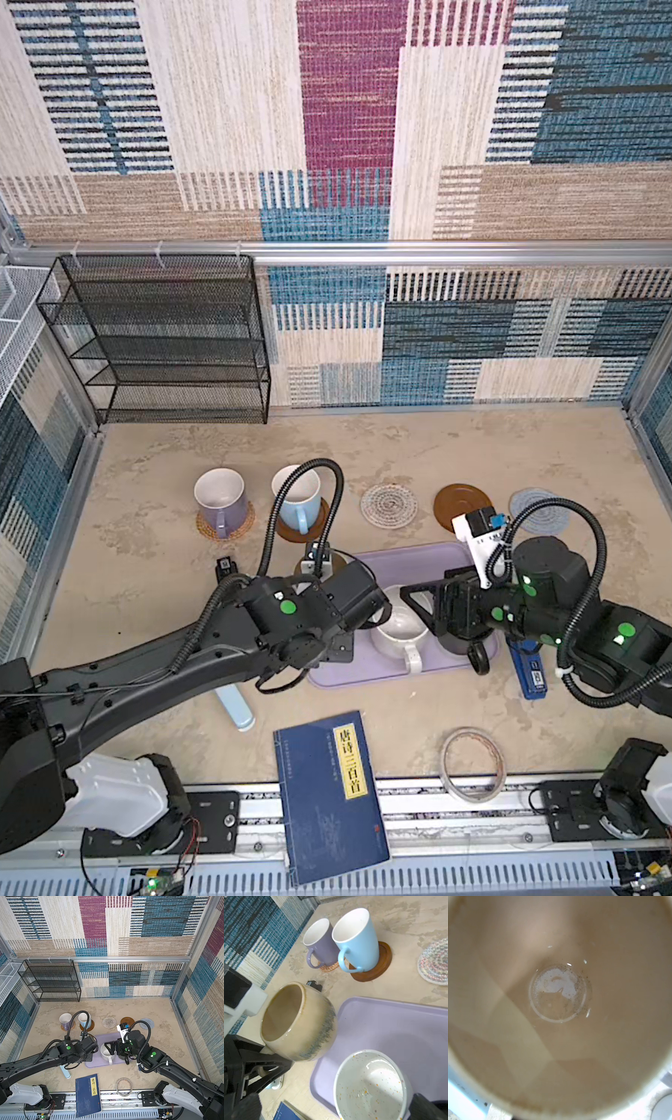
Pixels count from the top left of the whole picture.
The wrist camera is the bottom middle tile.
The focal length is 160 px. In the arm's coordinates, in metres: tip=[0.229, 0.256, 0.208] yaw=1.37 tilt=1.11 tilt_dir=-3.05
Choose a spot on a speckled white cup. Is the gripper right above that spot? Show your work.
Speckled white cup: at (370, 1092)
Where the gripper would land: (396, 1113)
Gap right in the image ≈ -0.036 m
Gap up in the image ≈ 0.028 m
Image right, in the arm's axes = (cos(yaw), sin(yaw)) = (cos(1.37), sin(1.37)) = (0.199, 0.980)
Image up, in the arm's axes = (-sin(yaw), cos(yaw)) = (-0.980, 0.199)
Move = gap right × image right + gap up × image up = -0.036 × (0.199, 0.980) + 0.028 × (-0.980, 0.199) = (-0.035, -0.030) m
Goal = tip + move = (0.229, 0.256) + (-0.035, -0.030) = (0.194, 0.226) m
Distance to move = √((-0.035)² + (-0.030)²) = 0.046 m
Lined up (within 0.02 m)? 0.046 ≥ 0.02, so no
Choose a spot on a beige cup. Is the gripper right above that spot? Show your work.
Beige cup: at (301, 1023)
Where the gripper would land: (396, 1113)
Gap right in the image ≈ -0.059 m
Gap up in the image ≈ 0.082 m
Image right, in the arm's axes = (cos(yaw), sin(yaw)) = (cos(1.37), sin(1.37)) = (0.199, 0.980)
Image up, in the arm's axes = (-sin(yaw), cos(yaw)) = (-0.980, 0.199)
Move = gap right × image right + gap up × image up = -0.059 × (0.199, 0.980) + 0.082 × (-0.980, 0.199) = (-0.092, -0.042) m
Goal = tip + move = (0.229, 0.256) + (-0.092, -0.042) = (0.137, 0.214) m
Distance to move = √((-0.092)² + (-0.042)²) = 0.101 m
Lined up (within 0.02 m)? 0.101 ≥ 0.02, so no
